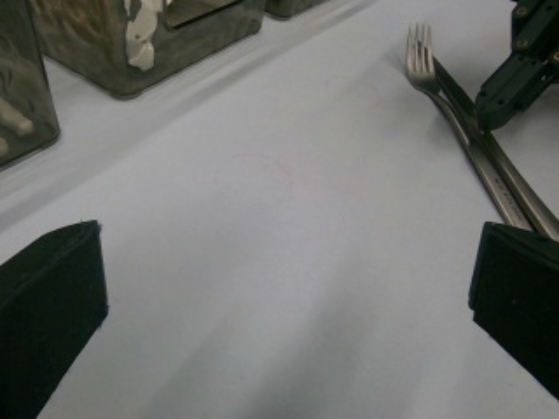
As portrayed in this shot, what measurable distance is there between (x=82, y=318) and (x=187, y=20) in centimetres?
20.2

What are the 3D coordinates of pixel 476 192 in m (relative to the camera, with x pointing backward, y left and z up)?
(-0.224, -0.112, 0.009)

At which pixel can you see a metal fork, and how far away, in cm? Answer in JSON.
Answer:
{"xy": [418, 48], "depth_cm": 32.8}

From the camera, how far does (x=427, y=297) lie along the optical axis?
0.170 metres

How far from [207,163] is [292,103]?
8.2cm

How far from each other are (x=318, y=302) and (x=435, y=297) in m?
0.054

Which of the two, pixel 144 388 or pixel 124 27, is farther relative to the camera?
pixel 124 27

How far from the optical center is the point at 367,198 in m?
0.203

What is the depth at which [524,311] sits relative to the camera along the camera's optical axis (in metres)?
0.077

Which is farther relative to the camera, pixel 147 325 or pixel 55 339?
pixel 147 325

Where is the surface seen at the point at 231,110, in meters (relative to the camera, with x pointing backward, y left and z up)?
(-0.229, 0.030, 0.060)

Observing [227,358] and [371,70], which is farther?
[371,70]

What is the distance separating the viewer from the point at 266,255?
16.7cm

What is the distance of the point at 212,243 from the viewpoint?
0.540ft

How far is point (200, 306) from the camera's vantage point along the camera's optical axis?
14.5 cm

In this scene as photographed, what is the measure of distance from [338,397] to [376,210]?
0.096 meters

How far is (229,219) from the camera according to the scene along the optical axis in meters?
0.176

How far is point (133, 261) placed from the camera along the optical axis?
0.496 feet
